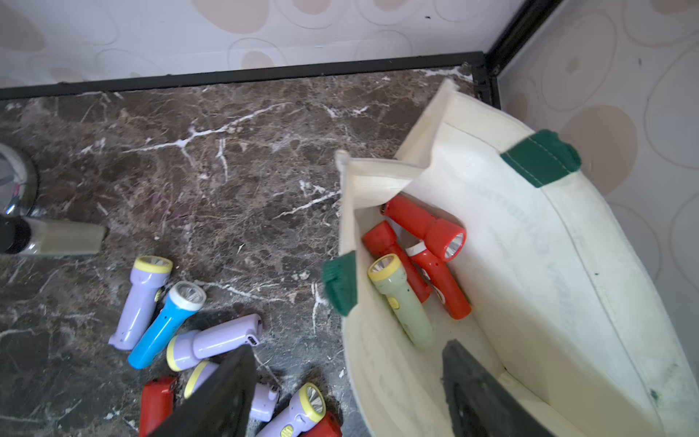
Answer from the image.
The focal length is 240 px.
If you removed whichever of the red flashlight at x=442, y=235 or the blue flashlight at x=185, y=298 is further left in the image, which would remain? the red flashlight
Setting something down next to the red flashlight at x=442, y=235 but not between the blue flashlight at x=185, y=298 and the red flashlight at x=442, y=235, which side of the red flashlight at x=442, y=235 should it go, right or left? right
